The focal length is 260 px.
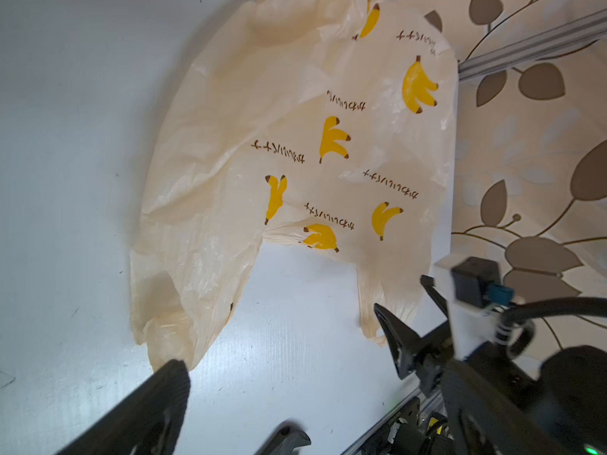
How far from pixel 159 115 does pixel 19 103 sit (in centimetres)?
8.4

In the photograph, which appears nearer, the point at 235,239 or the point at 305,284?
the point at 235,239

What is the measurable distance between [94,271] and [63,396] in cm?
9.0

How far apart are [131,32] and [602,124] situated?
783 mm

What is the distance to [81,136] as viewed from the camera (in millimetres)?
209

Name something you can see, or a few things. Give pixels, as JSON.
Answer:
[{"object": "plastic bag", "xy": [227, 162]}]

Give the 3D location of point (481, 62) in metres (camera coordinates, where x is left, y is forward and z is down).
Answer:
(-0.440, 0.619, -0.381)

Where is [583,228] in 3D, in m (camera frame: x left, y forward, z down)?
(-0.583, 0.514, 0.002)

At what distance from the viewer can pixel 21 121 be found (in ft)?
0.62

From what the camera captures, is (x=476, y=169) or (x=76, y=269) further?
(x=476, y=169)

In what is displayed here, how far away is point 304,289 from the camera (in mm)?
357

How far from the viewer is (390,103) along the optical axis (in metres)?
0.33

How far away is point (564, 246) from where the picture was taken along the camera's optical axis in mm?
538

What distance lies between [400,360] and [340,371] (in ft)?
0.48

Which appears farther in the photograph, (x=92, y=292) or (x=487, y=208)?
(x=487, y=208)

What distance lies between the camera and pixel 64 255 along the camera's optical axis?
0.21 meters

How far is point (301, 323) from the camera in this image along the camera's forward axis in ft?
1.18

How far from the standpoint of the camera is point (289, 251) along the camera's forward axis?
33.8 cm
